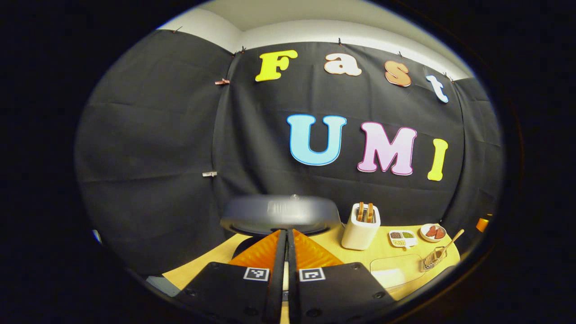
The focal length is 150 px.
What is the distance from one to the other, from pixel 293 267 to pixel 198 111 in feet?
3.17

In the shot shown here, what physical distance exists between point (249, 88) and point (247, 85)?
0.05 meters

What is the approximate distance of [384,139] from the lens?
648 millimetres

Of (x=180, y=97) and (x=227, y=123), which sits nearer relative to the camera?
(x=180, y=97)

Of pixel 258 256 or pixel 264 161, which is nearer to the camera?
pixel 258 256

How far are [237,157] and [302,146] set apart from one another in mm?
429

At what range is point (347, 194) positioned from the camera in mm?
738

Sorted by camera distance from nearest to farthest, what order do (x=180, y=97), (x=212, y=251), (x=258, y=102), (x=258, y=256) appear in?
(x=258, y=256)
(x=212, y=251)
(x=180, y=97)
(x=258, y=102)

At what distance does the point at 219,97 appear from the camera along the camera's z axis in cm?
85.1

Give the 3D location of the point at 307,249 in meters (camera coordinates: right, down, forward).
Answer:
(0.015, 0.074, 0.093)

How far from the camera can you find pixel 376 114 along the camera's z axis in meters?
0.64

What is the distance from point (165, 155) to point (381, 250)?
1164mm

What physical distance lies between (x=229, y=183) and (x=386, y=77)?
50.71 inches

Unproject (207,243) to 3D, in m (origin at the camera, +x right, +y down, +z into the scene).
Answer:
(-0.577, 0.639, 0.772)

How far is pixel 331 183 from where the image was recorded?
0.76 m

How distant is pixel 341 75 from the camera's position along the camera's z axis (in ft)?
2.20

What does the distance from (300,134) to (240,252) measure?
70.2 cm

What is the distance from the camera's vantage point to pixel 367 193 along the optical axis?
0.70 metres

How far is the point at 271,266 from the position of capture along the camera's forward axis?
0.231ft

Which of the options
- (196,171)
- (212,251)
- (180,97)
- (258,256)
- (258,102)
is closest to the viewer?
(258,256)

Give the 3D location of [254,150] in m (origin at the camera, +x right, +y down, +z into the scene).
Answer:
(-0.199, -0.103, 0.847)

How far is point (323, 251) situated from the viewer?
0.09m

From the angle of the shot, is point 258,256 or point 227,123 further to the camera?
point 227,123
